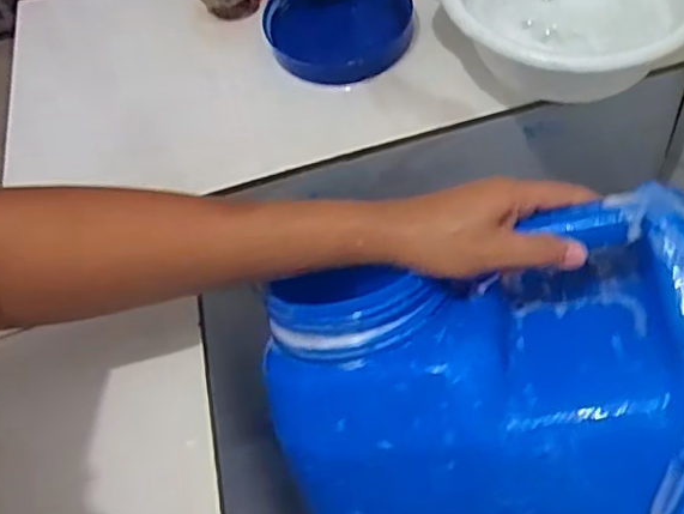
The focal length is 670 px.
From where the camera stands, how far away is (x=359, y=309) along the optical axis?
0.394m

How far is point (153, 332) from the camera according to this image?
47.0 centimetres

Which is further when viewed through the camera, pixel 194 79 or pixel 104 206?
pixel 194 79

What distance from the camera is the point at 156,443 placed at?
44.2cm

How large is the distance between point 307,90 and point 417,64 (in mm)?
93

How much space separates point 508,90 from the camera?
20.09 inches

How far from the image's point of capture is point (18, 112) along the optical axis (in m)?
0.580

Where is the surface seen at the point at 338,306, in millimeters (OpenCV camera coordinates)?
(1, 26, 395)

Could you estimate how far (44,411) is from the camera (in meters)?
0.468

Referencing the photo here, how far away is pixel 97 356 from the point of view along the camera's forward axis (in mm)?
473

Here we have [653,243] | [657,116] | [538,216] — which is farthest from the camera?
[657,116]

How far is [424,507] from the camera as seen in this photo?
1.362 ft

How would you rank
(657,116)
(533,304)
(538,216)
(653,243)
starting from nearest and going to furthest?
(653,243) < (538,216) < (533,304) < (657,116)

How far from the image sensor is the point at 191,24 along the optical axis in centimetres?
59.1

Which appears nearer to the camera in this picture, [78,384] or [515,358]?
[515,358]

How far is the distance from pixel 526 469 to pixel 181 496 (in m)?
0.193

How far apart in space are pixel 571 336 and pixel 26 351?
0.344 meters

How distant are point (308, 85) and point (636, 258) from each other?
290mm

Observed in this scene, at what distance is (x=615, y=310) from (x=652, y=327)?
28 millimetres

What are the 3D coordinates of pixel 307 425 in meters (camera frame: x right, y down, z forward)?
(-0.016, 0.095, 0.418)

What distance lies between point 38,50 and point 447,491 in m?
0.481

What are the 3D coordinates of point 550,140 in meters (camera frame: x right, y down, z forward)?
(0.173, -0.095, 0.531)
